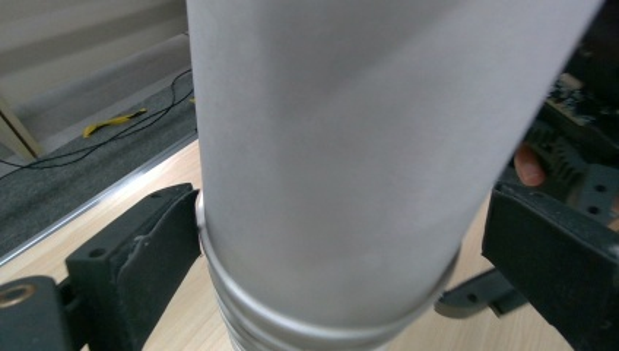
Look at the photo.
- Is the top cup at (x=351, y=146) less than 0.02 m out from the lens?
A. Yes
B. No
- B
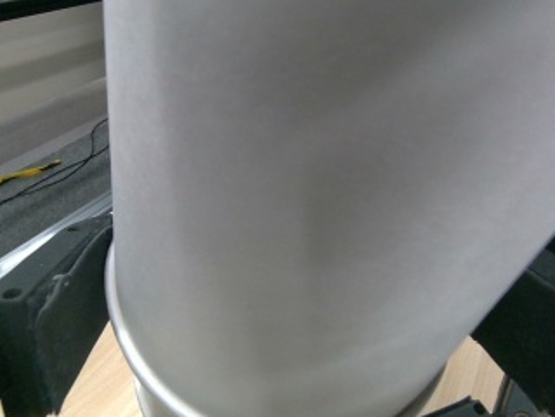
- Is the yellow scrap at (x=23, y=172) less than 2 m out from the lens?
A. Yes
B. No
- A
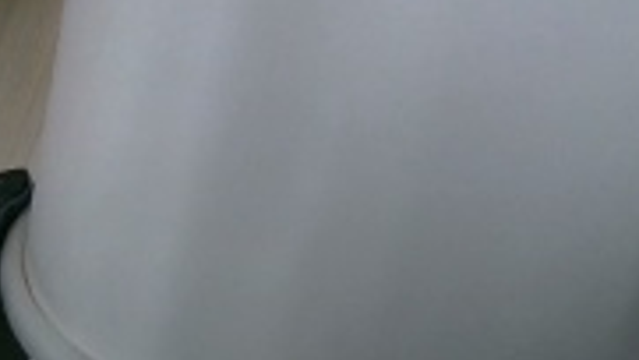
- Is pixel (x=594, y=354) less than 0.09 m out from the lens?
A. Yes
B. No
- A
